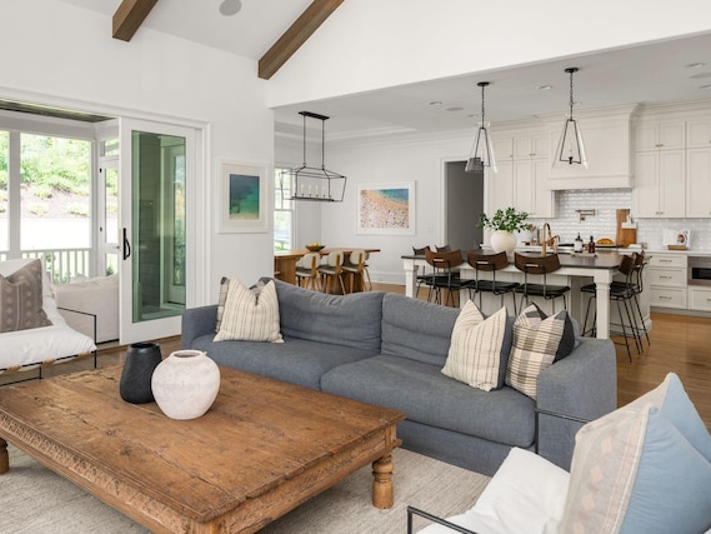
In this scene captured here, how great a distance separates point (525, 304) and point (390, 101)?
303 centimetres

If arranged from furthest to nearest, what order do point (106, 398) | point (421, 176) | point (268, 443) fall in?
point (421, 176)
point (106, 398)
point (268, 443)

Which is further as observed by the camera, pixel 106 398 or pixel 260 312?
pixel 260 312

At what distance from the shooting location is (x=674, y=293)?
7.47m

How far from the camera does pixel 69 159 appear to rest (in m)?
8.48

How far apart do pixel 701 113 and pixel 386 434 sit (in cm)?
700

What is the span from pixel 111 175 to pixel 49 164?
86 cm

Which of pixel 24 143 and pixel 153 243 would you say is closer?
pixel 153 243

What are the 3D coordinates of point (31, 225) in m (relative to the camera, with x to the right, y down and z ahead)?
(-4.56, -0.58, 8.21)

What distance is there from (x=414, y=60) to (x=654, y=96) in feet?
11.3

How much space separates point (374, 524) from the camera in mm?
2322

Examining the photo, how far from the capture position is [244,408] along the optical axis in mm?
2492

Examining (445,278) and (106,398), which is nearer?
(106,398)

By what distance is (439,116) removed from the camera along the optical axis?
8.54 metres

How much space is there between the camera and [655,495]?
3.54ft

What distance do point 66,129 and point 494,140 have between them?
6.24 meters

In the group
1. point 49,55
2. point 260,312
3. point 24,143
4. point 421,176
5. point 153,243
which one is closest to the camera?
point 260,312

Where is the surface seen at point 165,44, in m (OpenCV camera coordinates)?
(-1.83, -2.14, 5.64)

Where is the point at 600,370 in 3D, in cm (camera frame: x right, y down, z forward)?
(113, 48, 276)

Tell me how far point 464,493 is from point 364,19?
15.6ft

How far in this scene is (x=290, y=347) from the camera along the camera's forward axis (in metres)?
3.64

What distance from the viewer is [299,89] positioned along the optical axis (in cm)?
645

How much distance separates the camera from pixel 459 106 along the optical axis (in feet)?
25.5
